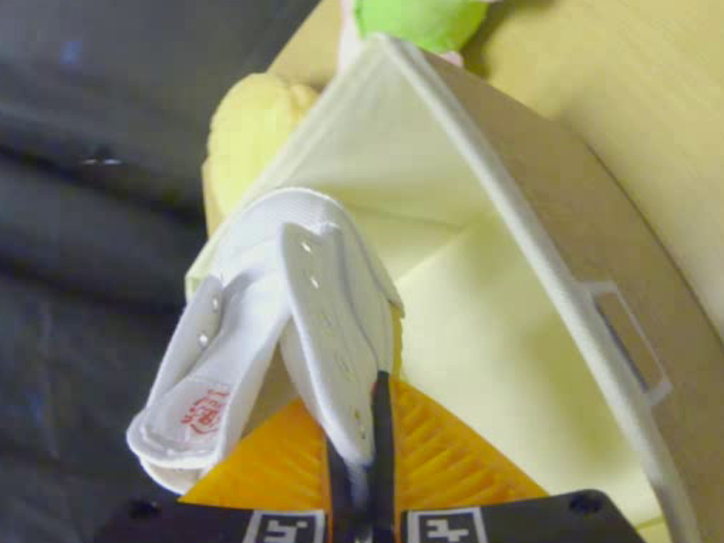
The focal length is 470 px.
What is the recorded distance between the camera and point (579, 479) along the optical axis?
23.2 centimetres

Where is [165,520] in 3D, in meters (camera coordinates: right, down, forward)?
(-0.037, 0.056, 0.071)

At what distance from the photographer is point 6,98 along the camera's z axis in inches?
24.29

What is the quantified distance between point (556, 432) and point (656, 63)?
266 millimetres

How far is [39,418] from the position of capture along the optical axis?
53.8 centimetres

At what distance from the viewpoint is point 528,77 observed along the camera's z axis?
28.6 centimetres

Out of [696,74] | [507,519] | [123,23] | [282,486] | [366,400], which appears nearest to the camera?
[507,519]

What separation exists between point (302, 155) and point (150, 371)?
0.625 meters

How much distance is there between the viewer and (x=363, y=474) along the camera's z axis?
0.339 ft

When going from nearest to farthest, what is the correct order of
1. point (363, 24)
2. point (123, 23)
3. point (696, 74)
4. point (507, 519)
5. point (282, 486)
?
1. point (507, 519)
2. point (282, 486)
3. point (696, 74)
4. point (363, 24)
5. point (123, 23)

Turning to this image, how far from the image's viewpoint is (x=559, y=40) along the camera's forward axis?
26.8 cm

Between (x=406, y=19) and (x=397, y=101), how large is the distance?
0.477ft

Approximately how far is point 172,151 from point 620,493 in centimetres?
94.1

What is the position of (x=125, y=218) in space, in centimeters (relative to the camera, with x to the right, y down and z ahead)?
(-43.6, -10.0, 78.0)

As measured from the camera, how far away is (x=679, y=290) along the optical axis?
190mm

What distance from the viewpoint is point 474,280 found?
29.9cm

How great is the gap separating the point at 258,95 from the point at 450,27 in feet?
0.666

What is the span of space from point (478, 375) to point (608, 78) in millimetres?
235

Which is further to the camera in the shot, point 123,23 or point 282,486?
point 123,23

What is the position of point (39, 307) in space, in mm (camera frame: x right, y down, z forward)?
(-510, 87, 616)

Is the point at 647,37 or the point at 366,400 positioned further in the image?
the point at 647,37

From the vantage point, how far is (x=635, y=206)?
0.766 feet

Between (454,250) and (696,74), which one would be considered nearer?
(696,74)
